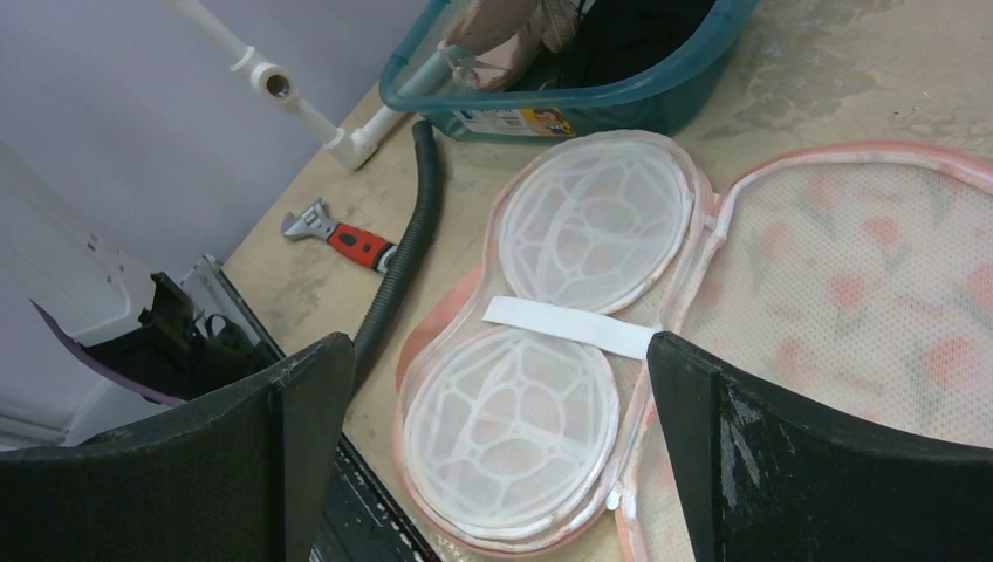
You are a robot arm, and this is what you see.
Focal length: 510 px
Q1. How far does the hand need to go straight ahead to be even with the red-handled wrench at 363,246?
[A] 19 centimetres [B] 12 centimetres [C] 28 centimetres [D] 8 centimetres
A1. [C] 28 centimetres

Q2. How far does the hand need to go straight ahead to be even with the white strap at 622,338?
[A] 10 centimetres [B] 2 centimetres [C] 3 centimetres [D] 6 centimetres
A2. [A] 10 centimetres

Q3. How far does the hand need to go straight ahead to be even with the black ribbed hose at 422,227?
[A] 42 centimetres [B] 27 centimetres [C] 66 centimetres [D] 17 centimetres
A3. [B] 27 centimetres

